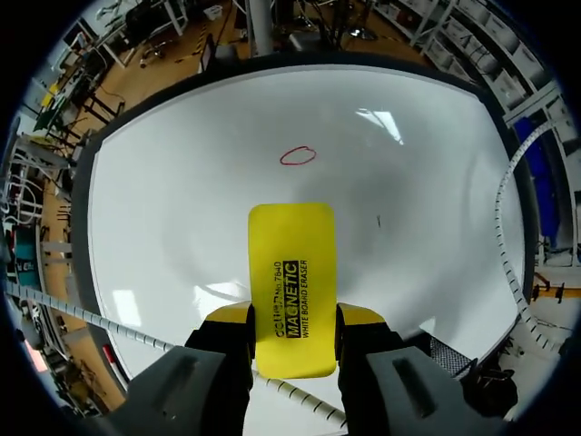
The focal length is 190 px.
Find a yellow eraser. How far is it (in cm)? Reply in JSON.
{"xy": [291, 236], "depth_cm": 9.6}
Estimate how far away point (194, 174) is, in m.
0.20
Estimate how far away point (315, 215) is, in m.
0.10
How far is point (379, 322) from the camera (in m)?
0.08
